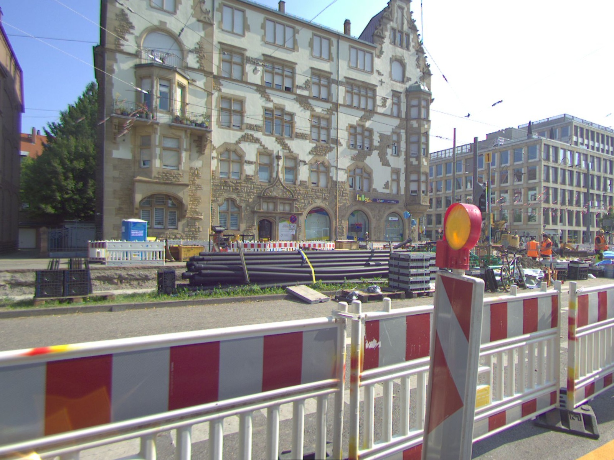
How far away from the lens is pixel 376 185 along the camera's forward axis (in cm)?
3516

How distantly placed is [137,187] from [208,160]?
5401 millimetres

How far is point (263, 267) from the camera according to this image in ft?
27.2

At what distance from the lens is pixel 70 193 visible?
138 ft

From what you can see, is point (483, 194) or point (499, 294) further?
point (483, 194)

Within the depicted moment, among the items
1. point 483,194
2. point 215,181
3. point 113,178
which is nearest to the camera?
point 483,194

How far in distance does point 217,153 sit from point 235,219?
4851 millimetres

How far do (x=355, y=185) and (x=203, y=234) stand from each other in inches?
562

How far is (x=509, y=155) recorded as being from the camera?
236 feet

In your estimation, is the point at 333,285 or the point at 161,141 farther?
the point at 161,141

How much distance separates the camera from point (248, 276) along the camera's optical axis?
8229 mm

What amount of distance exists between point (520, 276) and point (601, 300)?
718 centimetres

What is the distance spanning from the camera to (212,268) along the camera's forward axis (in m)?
7.79

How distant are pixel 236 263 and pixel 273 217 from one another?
73.2ft

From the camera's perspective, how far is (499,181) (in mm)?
73815

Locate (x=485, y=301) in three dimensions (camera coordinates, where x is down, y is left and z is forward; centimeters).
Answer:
(142, -369, 769)

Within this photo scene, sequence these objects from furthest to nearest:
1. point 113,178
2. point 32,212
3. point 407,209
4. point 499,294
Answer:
point 32,212 > point 407,209 > point 113,178 > point 499,294

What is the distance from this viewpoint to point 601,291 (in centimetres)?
380

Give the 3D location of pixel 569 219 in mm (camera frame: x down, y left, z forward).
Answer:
(-1880, -51270, 72192)

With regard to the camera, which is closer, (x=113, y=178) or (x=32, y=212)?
(x=113, y=178)

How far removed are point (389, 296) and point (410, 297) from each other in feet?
1.43

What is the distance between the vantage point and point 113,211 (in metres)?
24.5

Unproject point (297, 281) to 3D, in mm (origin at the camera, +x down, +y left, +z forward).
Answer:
(1109, 202, 8388)
